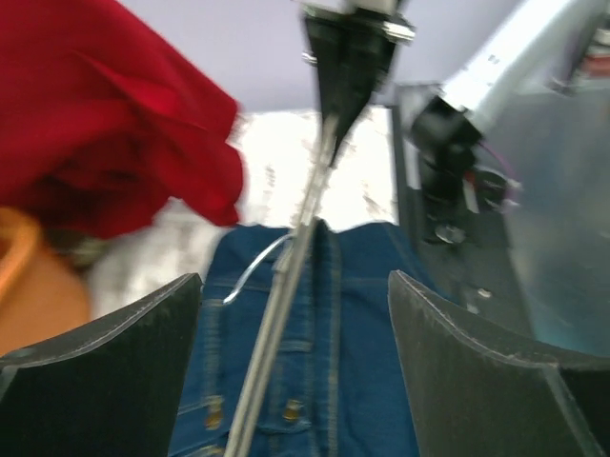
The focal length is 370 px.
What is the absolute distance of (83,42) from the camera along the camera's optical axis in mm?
349

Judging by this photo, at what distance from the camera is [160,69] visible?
376 mm

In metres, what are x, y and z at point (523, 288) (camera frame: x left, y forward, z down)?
(-0.267, 0.457, 0.068)

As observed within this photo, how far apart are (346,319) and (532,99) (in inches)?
22.43

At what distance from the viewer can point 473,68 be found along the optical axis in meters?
0.446

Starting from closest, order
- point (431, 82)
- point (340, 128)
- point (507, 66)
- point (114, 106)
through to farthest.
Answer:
point (340, 128)
point (114, 106)
point (507, 66)
point (431, 82)

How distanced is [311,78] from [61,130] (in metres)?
0.525

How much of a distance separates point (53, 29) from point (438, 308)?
41.3cm

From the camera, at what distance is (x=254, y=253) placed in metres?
0.449

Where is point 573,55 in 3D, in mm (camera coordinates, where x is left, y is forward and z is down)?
(-474, 658, -317)

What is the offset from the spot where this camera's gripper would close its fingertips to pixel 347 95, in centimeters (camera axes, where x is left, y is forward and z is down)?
(-3.8, 14.9, -12.9)

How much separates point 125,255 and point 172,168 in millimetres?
200

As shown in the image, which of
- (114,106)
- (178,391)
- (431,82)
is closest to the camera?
(178,391)

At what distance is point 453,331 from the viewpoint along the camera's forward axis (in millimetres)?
84

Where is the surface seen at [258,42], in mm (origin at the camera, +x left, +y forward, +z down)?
(95, 725, -373)

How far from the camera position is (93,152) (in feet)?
1.463

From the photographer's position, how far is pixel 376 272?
479 mm

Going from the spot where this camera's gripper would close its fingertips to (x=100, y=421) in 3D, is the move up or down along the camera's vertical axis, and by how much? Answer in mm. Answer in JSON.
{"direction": "down", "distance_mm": 21}

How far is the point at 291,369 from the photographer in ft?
1.327

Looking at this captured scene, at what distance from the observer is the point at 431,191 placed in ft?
1.808

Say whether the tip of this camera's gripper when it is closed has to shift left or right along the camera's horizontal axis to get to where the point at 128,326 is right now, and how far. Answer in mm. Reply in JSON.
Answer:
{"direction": "left", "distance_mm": 37}

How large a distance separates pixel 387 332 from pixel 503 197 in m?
0.284

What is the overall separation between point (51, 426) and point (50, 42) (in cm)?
39.6

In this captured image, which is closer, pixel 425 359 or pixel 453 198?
pixel 425 359

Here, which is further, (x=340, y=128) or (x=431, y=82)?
(x=431, y=82)

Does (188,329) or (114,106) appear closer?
(188,329)

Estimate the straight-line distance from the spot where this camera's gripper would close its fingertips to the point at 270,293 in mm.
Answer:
301
